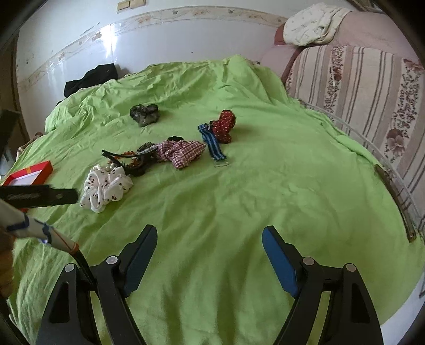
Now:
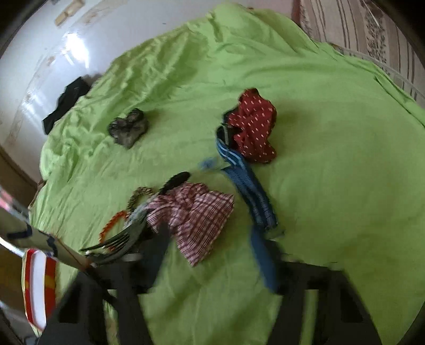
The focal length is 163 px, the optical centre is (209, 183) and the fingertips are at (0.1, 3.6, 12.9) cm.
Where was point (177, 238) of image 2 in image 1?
[172, 155]
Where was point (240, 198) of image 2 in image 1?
[207, 152]
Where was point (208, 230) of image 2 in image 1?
[190, 152]
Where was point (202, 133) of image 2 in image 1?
[194, 129]
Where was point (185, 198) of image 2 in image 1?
[182, 142]
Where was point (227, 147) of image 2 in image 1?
[206, 129]
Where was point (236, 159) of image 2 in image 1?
[210, 137]
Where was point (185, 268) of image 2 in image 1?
[170, 171]
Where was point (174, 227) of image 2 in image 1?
[172, 150]
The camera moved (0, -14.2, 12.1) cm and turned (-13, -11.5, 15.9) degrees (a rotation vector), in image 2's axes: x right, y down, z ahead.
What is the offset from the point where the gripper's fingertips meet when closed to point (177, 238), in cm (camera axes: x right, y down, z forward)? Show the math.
In image 1: (172, 155)
Lens distortion: small
Corrected for the turn = (172, 155) rotated by (13, 11.5, -15.9) degrees = (192, 124)
Parallax in y = 124 - 238 = -114 px
Pixels from centre = 124 - 183 = -59 px
Depth = (focal length × move down - pixels from centre × move ahead) / parallax = (163 × (-14.2) - (-59) × 12.1) / (-114) = (-2314.6 - (-713.9)) / (-114) = -1600.7 / (-114) = 14.0 cm
Right of the camera ≈ -3.0 cm
Down from the camera ≈ 5.0 cm
From the fingertips = (right, down, depth) - fingertips = (-3.0, 5.0, 14.0) - (0.1, 3.6, 12.9) = (-3.1, 1.4, 1.1) cm
Between the fingers? maybe
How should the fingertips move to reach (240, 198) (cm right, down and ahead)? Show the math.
In image 1: (207, 152)
Lens distortion: small
Corrected for the turn = (207, 152) rotated by (13, 11.5, -15.9) degrees = (226, 108)
Parallax in y = 108 - 198 = -90 px
Pixels from centre = 108 - 183 = -75 px
Depth = (focal length × move down - pixels from centre × move ahead) / parallax = (163 × (-14.2) - (-75) × 12.1) / (-90) = (-2314.6 - (-907.5)) / (-90) = -1407.1 / (-90) = 15.6 cm
Right of the camera = (x - centre x) × depth / focal length = (240 - 209) × 15.6 / 163 = 3.0 cm
Down from the camera = (y - centre y) × depth / focal length = (198 - 183) × 15.6 / 163 = 1.4 cm
From the fingertips = (right, down, depth) - fingertips = (3.0, 1.4, 15.6) - (0.1, 3.6, 12.9) = (2.9, -2.2, 2.7) cm
Between the fingers? no
